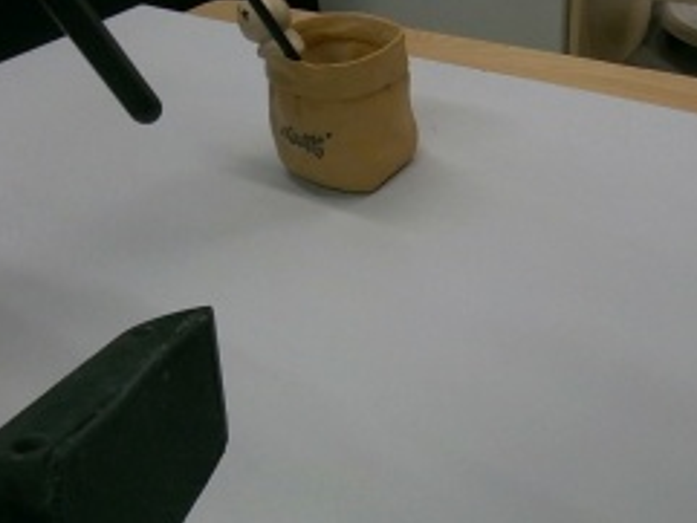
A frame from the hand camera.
- Depth of the dark handle at x=99, y=44 from the viewer? I need it in centimeters. Leave out the unit.
= 22.6
- camera to point x=65, y=131 longer than camera to point x=105, y=379? Write 1 for yes and 0 for no.
= 1
- Work out how far point x=308, y=151 is from the camera's viewpoint. I need it in centimeters. Leave out the unit.
= 35.5
- Quick one: depth of point x=438, y=365? I need it in centimeters. Leave out the unit.
= 25.7
- What's the camera's distance to point x=464, y=4? I need it in centimeters. Leave out the unit.
= 152.4
- In this picture, how far from the camera is point x=669, y=287? I need it in centimeters. Leave out the unit.
= 26.6
- Depth to point x=360, y=498, please. I need it in centimeters. Leave out the unit.
= 21.7
- What is the true 3D distance from point x=105, y=379 to the dark handle at x=99, y=44? I need it in centimeters. Leave out the unit.
= 18.1
